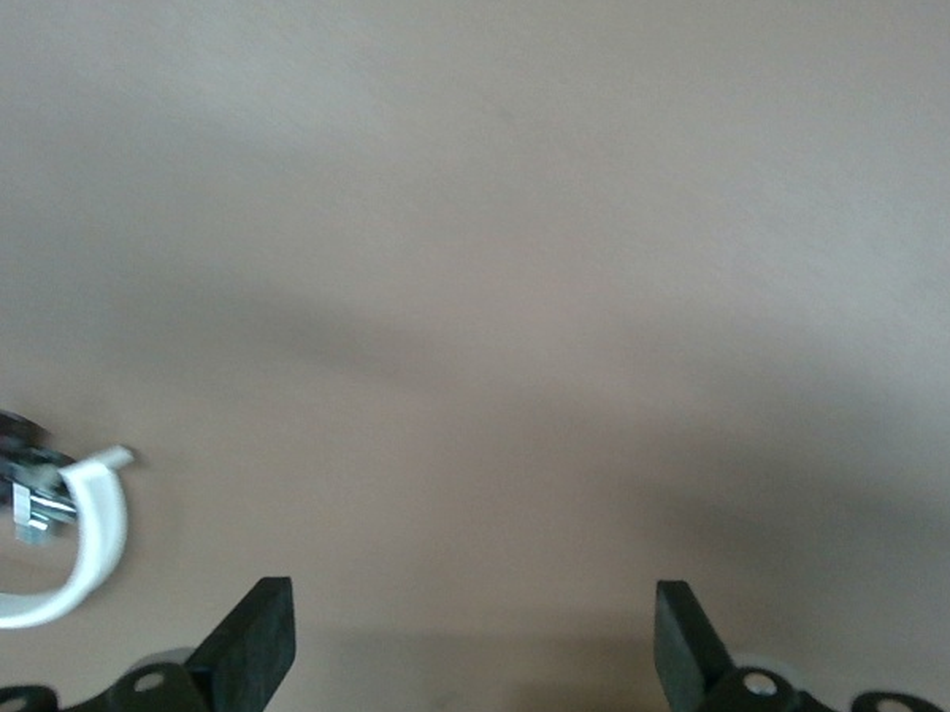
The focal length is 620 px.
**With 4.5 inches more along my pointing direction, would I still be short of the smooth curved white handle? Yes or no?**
Yes

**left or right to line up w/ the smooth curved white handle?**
left

